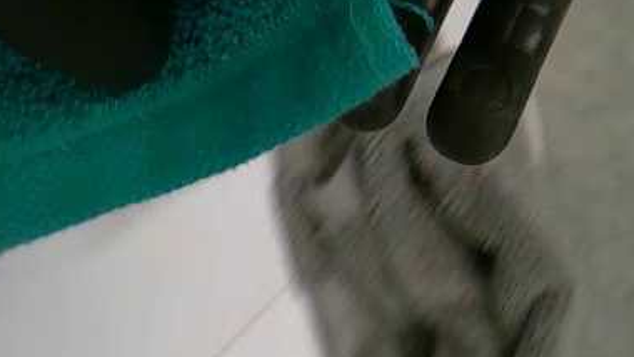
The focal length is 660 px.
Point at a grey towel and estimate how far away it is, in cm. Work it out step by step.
Location: (432, 274)
Endpoints: (310, 303), (543, 226)
Apparent size = √((543 - 310)² + (303 - 226)²) = 245 px
Physical size ≈ 10.0 cm
Depth = focal length × physical size / apparent size = 660 × 10.0 / 245 = 26.9 cm
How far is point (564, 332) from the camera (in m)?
0.251
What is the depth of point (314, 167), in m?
0.270
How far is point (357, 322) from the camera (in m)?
0.285
